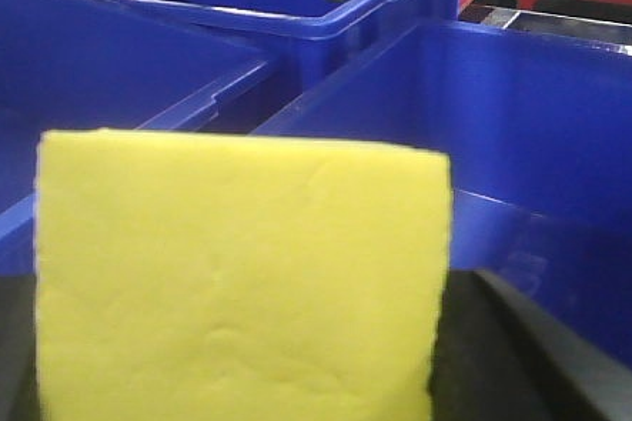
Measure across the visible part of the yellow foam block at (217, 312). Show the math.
Real size: about 5.2 cm
Endpoints: (36, 311), (438, 315)
Size in the image = sqrt((438 - 36)^2 + (315 - 311)^2) = 402 px
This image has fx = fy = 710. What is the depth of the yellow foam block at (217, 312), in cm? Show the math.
Distance = focal length * real size / size in the image = 710 * 5.2 / 402 = 9.2 cm
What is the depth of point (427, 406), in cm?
9.4
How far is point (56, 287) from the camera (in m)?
0.090
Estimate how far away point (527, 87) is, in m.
0.638
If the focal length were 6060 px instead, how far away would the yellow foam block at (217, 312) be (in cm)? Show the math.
Distance = focal length * real size / size in the image = 6060 * 5.2 / 402 = 78.4 cm
